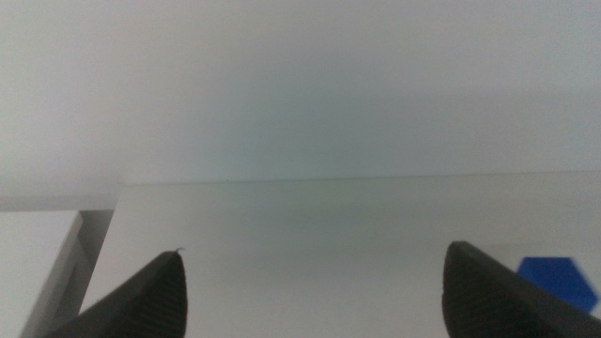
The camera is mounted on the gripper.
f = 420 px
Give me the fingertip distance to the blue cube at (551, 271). 39.8 centimetres
